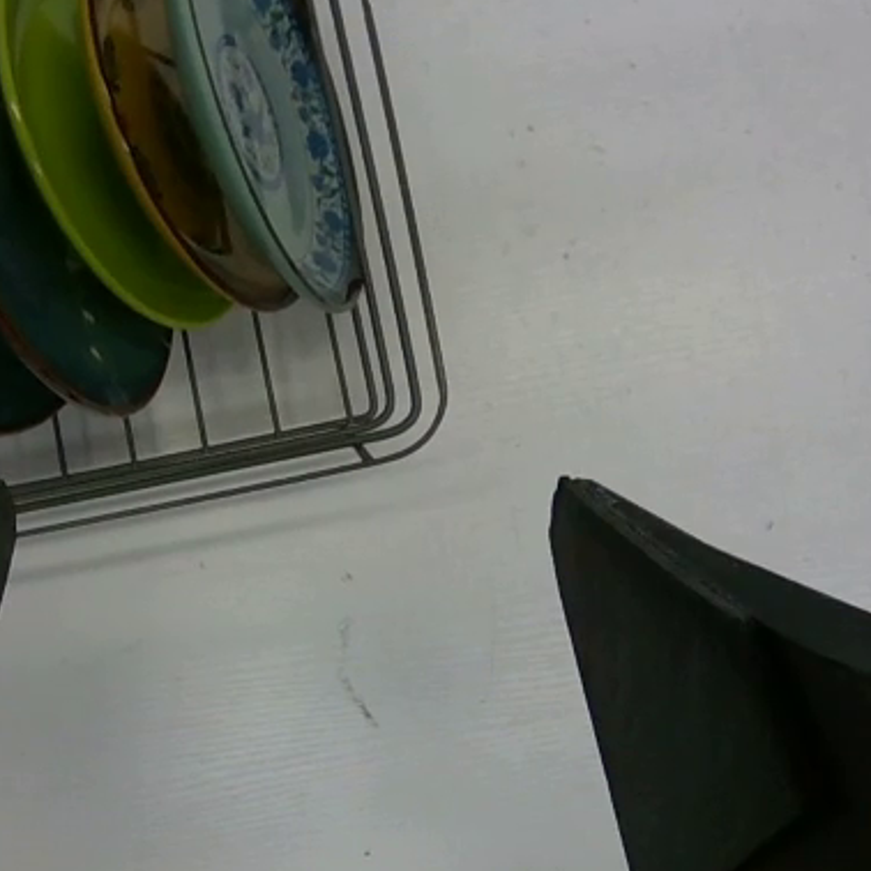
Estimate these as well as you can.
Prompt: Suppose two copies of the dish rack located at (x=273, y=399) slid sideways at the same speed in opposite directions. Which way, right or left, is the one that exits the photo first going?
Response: left

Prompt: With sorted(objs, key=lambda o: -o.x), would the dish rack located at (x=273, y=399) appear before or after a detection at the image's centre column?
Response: after

